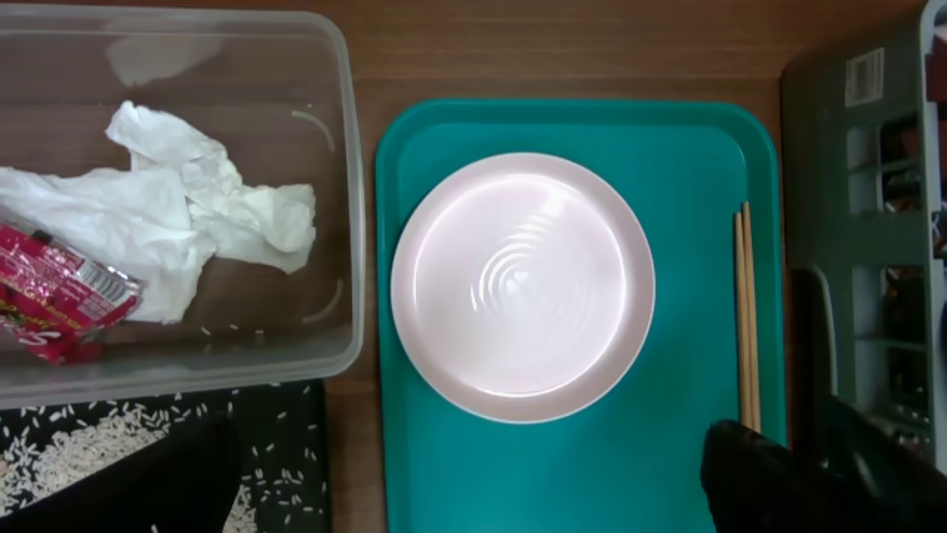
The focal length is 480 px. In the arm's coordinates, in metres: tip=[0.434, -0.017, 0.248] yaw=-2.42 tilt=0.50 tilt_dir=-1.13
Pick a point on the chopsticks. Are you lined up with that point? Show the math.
Chopsticks: at (743, 313)
Where the gripper would land: (420, 326)
Gap right in the image ~ 0.250 m
Gap up in the image ~ 0.007 m
Image right, in the arm's axes = (cos(yaw), sin(yaw)) = (cos(-2.42), sin(-2.42)) = (-0.751, -0.661)
Image up, in the arm's axes = (-sin(yaw), cos(yaw)) = (0.661, -0.751)
Move = gap right * image right + gap up * image up = 0.250 * (-0.751, -0.661) + 0.007 * (0.661, -0.751) = (-0.183, -0.171) m
Goal = tip + move = (0.434, -0.017) + (-0.183, -0.171) = (0.251, -0.188) m
Length of the move = sqrt((-0.183)**2 + (-0.171)**2) = 0.250 m
Lined up (within 0.02 m)? 0.250 >= 0.02, so no
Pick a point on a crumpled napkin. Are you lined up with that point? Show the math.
Crumpled napkin: at (164, 209)
Where the gripper would land: (420, 326)
Gap right in the image ~ -0.160 m
Gap up in the image ~ 0.076 m
Image right, in the arm's axes = (cos(yaw), sin(yaw)) = (cos(-2.42), sin(-2.42)) = (-0.751, -0.661)
Image up, in the arm's axes = (-sin(yaw), cos(yaw)) = (0.661, -0.751)
Move = gap right * image right + gap up * image up = -0.160 * (-0.751, -0.661) + 0.076 * (0.661, -0.751) = (0.170, 0.049) m
Goal = tip + move = (0.434, -0.017) + (0.170, 0.049) = (0.604, 0.032) m
Length of the move = sqrt(0.170**2 + 0.049**2) = 0.177 m
Lined up (within 0.02 m)? 0.177 >= 0.02, so no
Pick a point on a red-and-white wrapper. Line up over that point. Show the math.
Red-and-white wrapper: at (59, 298)
Where the gripper would land: (420, 326)
Gap right in the image ~ -0.217 m
Gap up in the image ~ 0.019 m
Image right, in the arm's axes = (cos(yaw), sin(yaw)) = (cos(-2.42), sin(-2.42)) = (-0.751, -0.661)
Image up, in the arm's axes = (-sin(yaw), cos(yaw)) = (0.661, -0.751)
Move = gap right * image right + gap up * image up = -0.217 * (-0.751, -0.661) + 0.019 * (0.661, -0.751) = (0.176, 0.129) m
Goal = tip + move = (0.434, -0.017) + (0.176, 0.129) = (0.610, 0.112) m
Length of the move = sqrt(0.176**2 + 0.129**2) = 0.218 m
Lined up to begin with (within 0.02 m)? 0.218 >= 0.02, so no
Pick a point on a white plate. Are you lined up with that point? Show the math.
White plate: at (521, 286)
Where the gripper would land: (420, 326)
Gap right in the image ~ 0.073 m
Gap up in the image ~ 0.028 m
Image right, in the arm's axes = (cos(yaw), sin(yaw)) = (cos(-2.42), sin(-2.42)) = (-0.751, -0.661)
Image up, in the arm's axes = (-sin(yaw), cos(yaw)) = (0.661, -0.751)
Move = gap right * image right + gap up * image up = 0.073 * (-0.751, -0.661) + 0.028 * (0.661, -0.751) = (-0.036, -0.069) m
Goal = tip + move = (0.434, -0.017) + (-0.036, -0.069) = (0.398, -0.086) m
Length of the move = sqrt((-0.036)**2 + (-0.069)**2) = 0.078 m
Lined up (within 0.02 m)? 0.078 >= 0.02, so no
